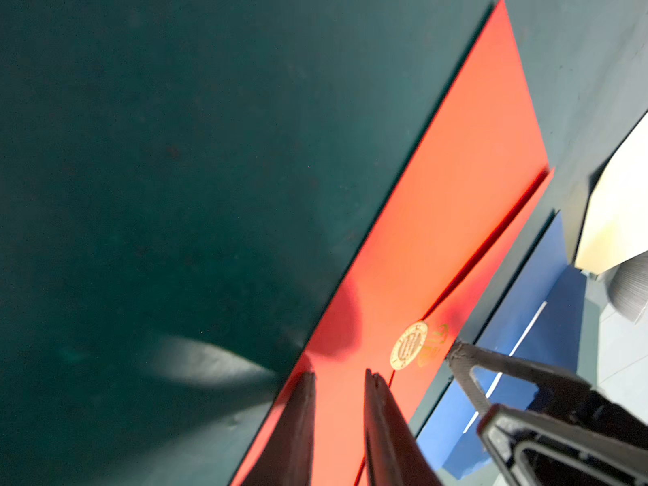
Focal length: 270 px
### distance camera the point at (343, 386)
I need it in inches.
It's 4.3 in away.

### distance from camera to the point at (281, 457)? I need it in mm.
63 mm.

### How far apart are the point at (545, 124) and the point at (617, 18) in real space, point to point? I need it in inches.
Around 2.5 in, point to point.

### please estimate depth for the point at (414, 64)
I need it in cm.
I'd estimate 7.1 cm.

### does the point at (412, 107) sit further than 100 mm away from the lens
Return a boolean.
false

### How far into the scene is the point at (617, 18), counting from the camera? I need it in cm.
Somewhere near 12.1 cm.

